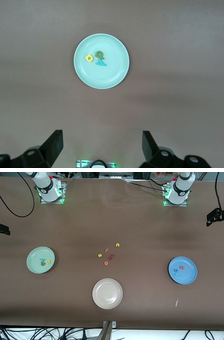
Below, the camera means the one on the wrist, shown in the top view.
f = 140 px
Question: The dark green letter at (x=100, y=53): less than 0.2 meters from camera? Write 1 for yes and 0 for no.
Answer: 0

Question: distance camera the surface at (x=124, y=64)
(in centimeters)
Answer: The surface at (x=124, y=64) sits about 49.6 centimeters away.

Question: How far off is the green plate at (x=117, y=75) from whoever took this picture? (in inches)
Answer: Maybe 20.3 inches.

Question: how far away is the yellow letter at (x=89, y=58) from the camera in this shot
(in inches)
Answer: Depth: 19.7 inches.

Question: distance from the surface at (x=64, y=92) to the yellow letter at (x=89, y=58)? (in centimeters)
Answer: It's about 17.9 centimeters.

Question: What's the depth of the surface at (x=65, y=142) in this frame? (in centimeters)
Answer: Approximately 63.1 centimeters.

